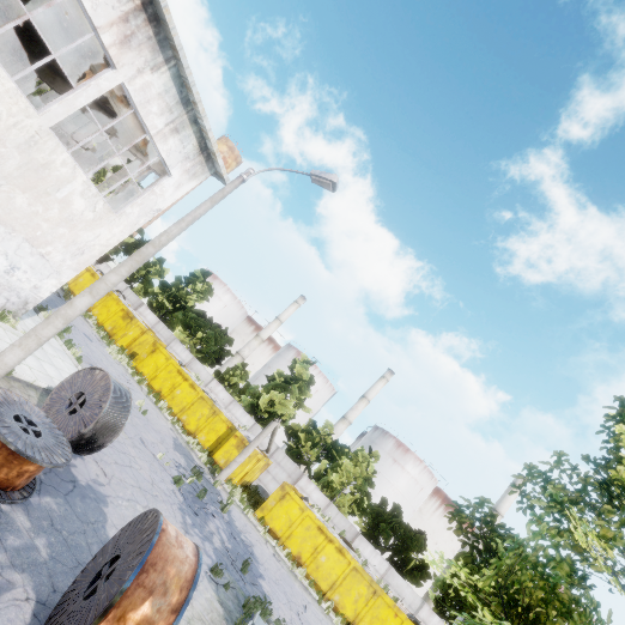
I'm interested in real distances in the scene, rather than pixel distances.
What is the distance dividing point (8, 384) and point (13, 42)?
21.4 metres

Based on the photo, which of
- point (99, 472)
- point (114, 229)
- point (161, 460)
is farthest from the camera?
point (161, 460)

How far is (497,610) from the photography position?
6.62 metres

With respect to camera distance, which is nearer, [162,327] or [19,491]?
[19,491]

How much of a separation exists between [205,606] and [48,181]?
1292 centimetres

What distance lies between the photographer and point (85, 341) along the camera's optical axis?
21.8 metres

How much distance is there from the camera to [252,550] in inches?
652

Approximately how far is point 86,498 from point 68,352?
1002 centimetres

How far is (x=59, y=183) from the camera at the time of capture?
12051 millimetres

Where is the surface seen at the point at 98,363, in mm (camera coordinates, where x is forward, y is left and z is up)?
(20283, 11594, -2785)

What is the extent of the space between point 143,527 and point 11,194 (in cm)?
1085

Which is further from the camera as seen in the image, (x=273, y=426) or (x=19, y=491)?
(x=273, y=426)

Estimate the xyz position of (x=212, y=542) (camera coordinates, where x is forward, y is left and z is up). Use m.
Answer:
(13.20, 3.56, -8.17)

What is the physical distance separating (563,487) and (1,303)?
1715 centimetres

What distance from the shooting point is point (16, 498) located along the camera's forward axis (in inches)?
261

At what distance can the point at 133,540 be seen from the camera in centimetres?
544

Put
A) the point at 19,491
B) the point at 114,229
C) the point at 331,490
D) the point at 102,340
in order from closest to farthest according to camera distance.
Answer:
the point at 19,491
the point at 114,229
the point at 102,340
the point at 331,490

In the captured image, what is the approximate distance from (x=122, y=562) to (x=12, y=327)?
12051 millimetres

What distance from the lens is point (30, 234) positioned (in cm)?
1228

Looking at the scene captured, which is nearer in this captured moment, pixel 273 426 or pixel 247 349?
pixel 273 426

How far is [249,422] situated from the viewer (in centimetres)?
3236

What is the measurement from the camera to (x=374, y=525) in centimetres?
3163

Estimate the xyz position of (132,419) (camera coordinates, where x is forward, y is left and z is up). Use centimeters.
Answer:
(1708, 825, -492)
